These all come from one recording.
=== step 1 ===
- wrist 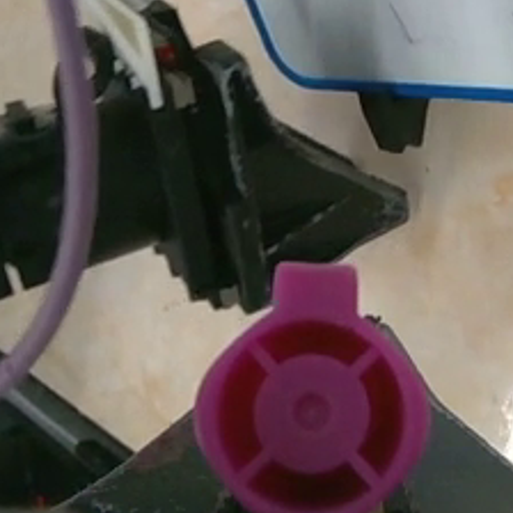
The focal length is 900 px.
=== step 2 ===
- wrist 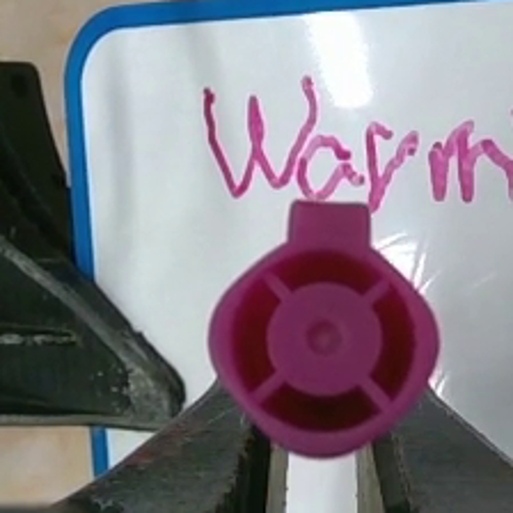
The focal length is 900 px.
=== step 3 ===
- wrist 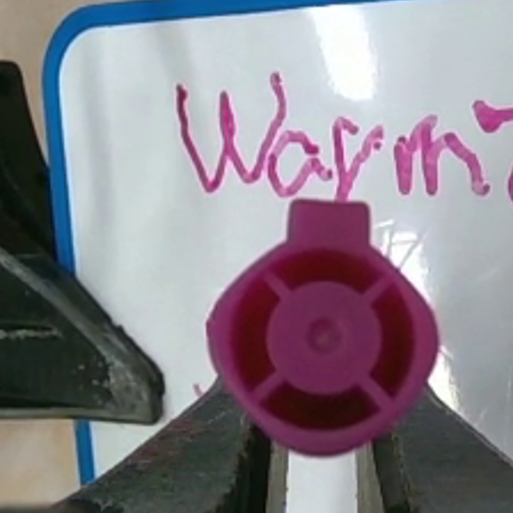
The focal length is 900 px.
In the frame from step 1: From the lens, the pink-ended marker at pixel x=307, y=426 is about 2.9 inches away.
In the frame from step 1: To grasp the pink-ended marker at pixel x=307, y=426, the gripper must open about 0.7 inches.
